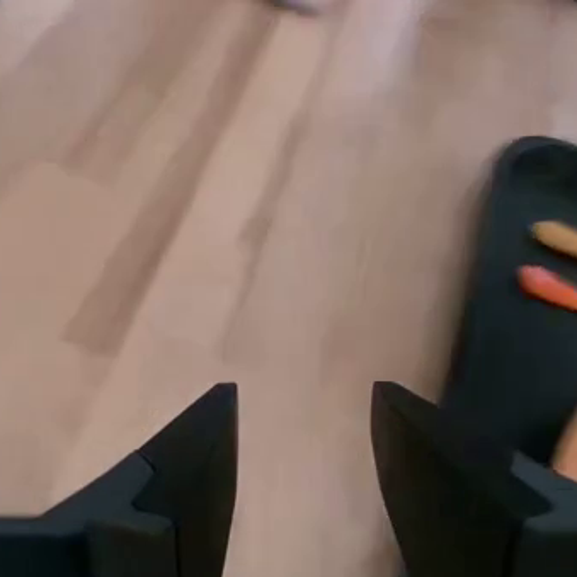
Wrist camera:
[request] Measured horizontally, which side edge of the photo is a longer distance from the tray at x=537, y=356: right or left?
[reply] left
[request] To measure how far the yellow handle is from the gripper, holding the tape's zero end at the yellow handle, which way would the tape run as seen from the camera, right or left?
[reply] left
